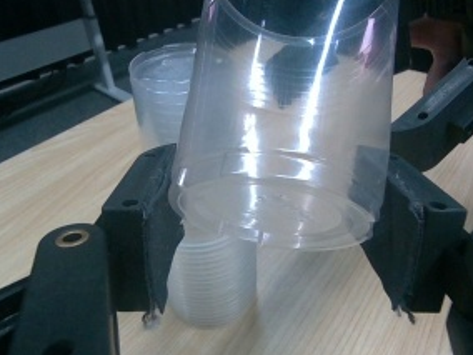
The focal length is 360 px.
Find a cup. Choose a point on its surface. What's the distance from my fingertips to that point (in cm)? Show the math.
Where the fingertips would meet: pixel (265, 182), depth ≈ 11.2 cm
Cup: pixel (280, 165), depth ≈ 7.3 cm
Forward = object depth - fingertip depth = 7.3 - 11.2 = -3.9 cm
Right of the fingertips ≈ -0.1 cm
Down from the fingertips ≈ -0.6 cm
Straight-line distance = √(forward² + right² + down²) = √((-3.9)² + (-0.1)² + (-0.6)²) = 3.9 cm
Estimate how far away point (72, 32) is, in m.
1.64
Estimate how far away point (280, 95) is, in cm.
7.6
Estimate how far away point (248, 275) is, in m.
0.24
